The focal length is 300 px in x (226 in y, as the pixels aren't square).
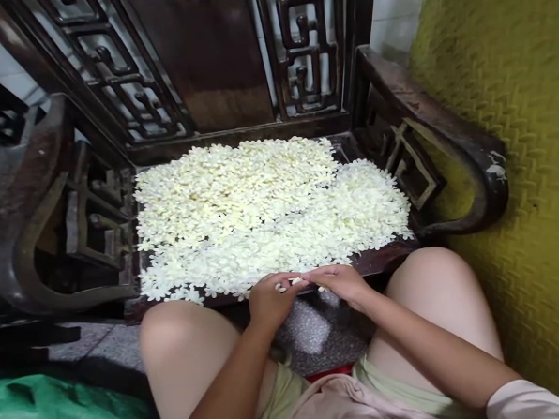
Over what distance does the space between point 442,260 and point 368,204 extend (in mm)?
210

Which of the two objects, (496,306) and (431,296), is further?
(496,306)

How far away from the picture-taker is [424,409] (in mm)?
292

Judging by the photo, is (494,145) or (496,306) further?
(496,306)

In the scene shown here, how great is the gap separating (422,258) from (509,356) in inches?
9.92

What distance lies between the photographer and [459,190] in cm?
50.6

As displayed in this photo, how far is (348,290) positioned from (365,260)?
17.6cm

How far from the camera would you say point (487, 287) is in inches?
17.00

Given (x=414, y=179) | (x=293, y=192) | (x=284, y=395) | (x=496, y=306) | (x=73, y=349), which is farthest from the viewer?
(x=73, y=349)

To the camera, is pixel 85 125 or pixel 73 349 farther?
pixel 73 349

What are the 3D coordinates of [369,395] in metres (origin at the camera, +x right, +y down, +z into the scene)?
(0.115, 0.315, 0.326)

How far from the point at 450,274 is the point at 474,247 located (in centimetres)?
11.4

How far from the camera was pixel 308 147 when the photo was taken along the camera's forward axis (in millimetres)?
738

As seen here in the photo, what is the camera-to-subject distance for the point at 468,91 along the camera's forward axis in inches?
17.92

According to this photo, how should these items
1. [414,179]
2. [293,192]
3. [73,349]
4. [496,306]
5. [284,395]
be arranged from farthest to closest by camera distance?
[73,349] > [293,192] > [414,179] > [496,306] > [284,395]

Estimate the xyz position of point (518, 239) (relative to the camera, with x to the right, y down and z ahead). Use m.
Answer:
(0.309, 0.050, 0.352)

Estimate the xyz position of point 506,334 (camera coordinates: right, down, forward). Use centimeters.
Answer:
(35.4, 25.6, 39.5)

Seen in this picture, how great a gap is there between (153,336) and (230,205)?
1.148ft

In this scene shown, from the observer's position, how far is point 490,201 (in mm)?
350

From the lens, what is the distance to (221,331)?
39.7 centimetres

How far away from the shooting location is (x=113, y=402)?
466 mm

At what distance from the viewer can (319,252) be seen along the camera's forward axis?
55.0 centimetres

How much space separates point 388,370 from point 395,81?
61.0cm
